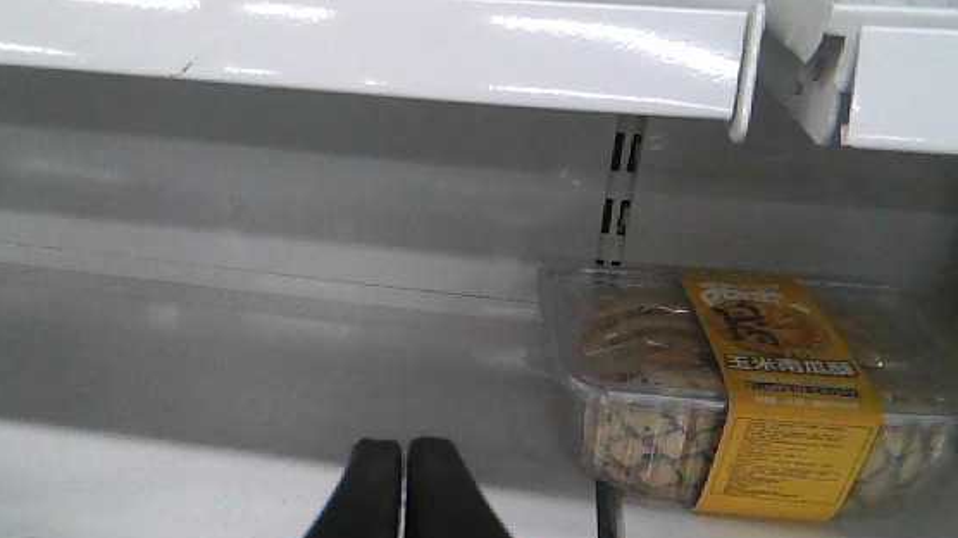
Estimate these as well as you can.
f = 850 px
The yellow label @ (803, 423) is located 0.361 m from the end effector's fingertips.
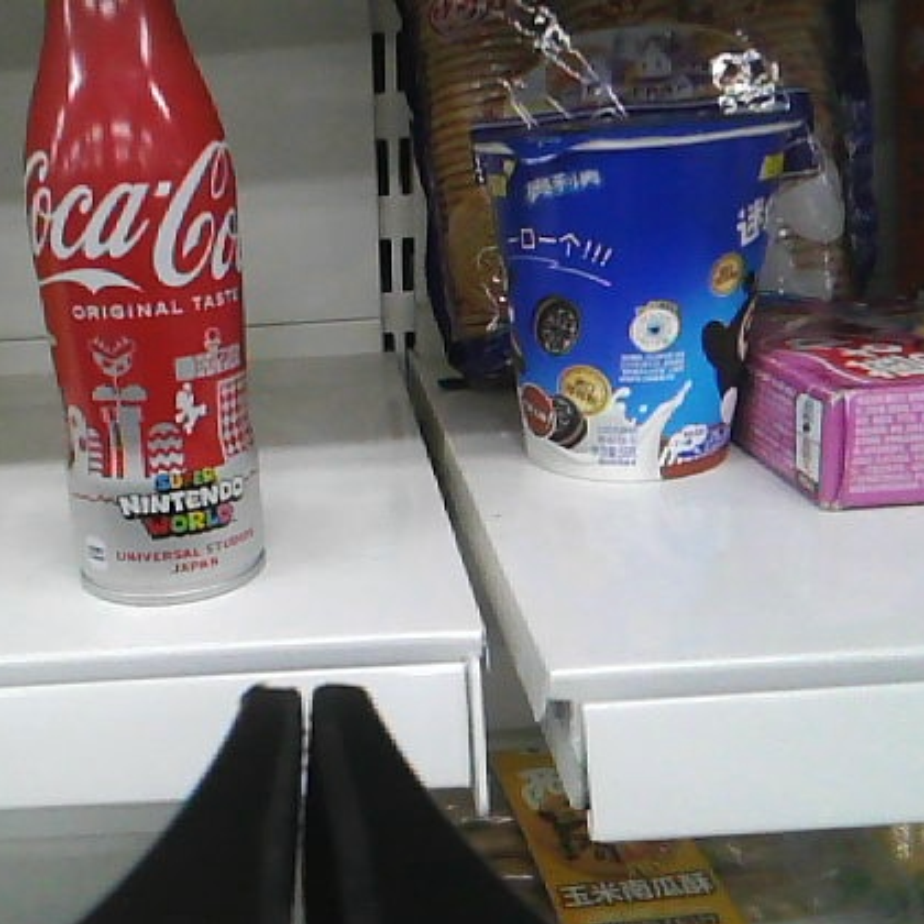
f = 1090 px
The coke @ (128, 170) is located 0.170 m from the end effector's fingertips.
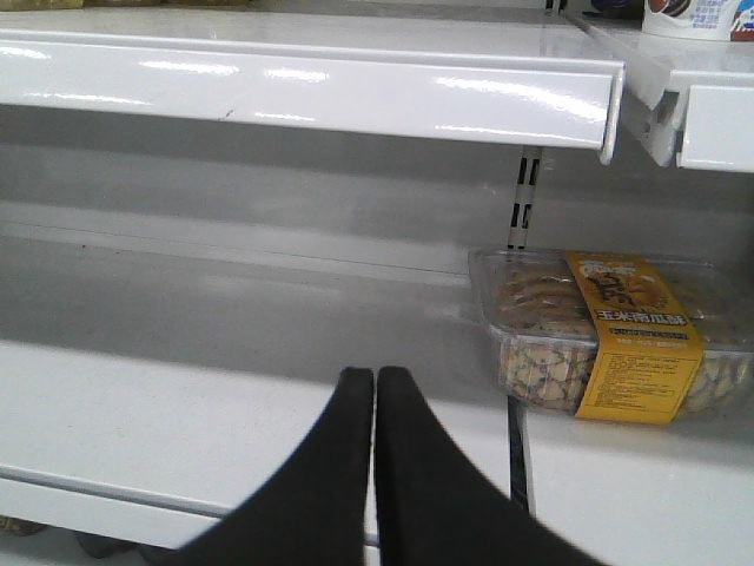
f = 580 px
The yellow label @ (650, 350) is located 0.359 m from the end effector's fingertips.
